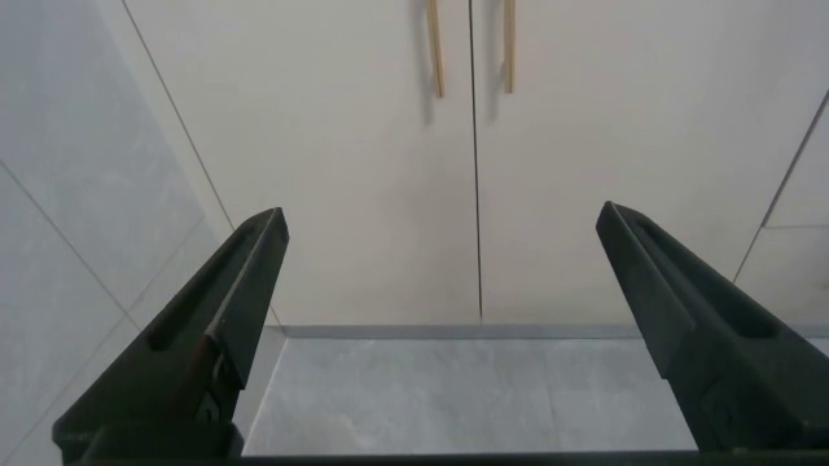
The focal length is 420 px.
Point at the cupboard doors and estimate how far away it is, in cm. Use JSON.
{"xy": [583, 168], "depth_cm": 58.3}
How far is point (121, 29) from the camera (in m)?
0.51
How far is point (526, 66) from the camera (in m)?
0.50
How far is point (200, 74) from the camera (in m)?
0.54
